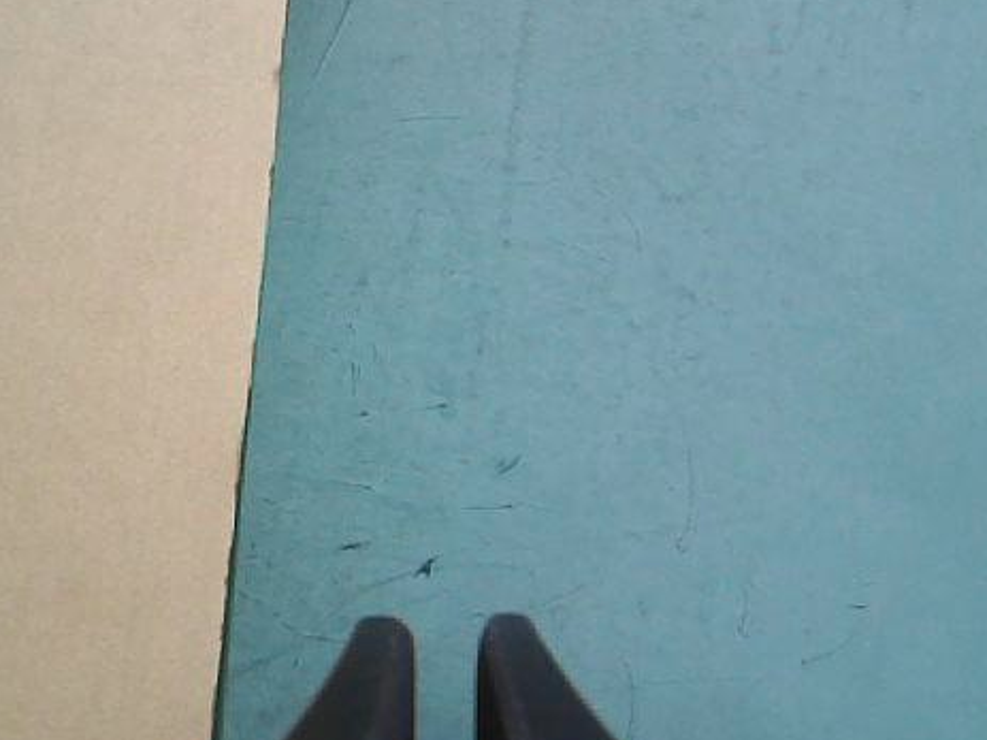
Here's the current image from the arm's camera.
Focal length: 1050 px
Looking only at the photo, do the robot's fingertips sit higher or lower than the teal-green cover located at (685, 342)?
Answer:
Lower
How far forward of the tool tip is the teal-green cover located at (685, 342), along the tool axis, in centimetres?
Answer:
15.7 centimetres
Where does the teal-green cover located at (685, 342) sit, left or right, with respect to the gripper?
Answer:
Right
